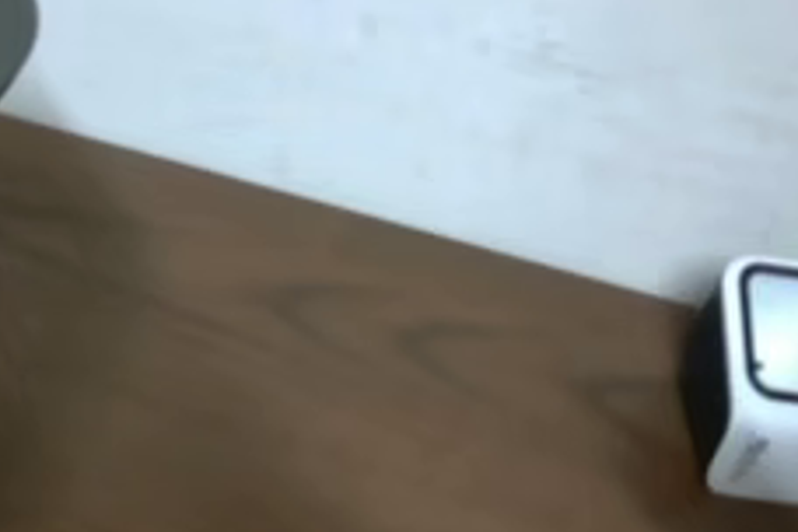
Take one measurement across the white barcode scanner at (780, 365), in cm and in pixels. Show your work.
True size ≈ 13.8 cm
Edges: (780, 260), (780, 502)
Size in pixels = 502 − 260 = 242 px
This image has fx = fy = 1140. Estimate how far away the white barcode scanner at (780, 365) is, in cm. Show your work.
Depth = focal length × true size ÷ size in pixels = 1140 × 13.8 ÷ 242 = 65.0 cm
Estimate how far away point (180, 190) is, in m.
0.75
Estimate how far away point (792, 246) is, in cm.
70.5
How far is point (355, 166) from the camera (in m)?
0.74
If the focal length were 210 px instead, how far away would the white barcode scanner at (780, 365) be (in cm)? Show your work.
Depth = focal length × true size ÷ size in pixels = 210 × 13.8 ÷ 242 = 12.0 cm
